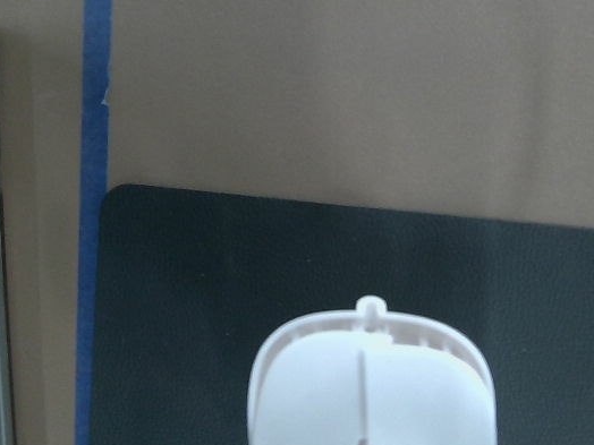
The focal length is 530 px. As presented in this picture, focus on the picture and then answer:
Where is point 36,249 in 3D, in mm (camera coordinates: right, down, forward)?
(-94, 10, 195)

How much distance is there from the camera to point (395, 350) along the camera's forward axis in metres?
0.154

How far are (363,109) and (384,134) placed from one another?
11 mm

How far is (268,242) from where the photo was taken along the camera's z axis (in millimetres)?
183

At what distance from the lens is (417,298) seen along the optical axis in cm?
17.8

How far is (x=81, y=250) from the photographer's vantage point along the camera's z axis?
19.3 centimetres

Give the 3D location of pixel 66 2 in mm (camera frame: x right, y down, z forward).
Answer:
(-79, -76, 184)

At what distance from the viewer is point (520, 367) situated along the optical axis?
0.175m

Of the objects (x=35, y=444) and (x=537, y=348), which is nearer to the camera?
(x=537, y=348)

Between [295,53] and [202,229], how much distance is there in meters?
0.068

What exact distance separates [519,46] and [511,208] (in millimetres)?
52

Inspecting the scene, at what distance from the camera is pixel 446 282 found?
176mm

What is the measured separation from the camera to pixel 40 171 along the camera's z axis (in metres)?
0.192

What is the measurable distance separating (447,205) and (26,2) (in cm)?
16.1

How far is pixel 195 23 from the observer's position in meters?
0.179

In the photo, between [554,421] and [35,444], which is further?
[35,444]

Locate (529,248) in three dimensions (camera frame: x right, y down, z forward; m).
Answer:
(0.077, 0.009, 0.171)

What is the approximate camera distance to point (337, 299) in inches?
7.14

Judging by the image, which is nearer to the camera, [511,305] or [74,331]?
[511,305]

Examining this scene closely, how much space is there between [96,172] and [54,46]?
1.79 inches

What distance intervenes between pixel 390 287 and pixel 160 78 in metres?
0.106
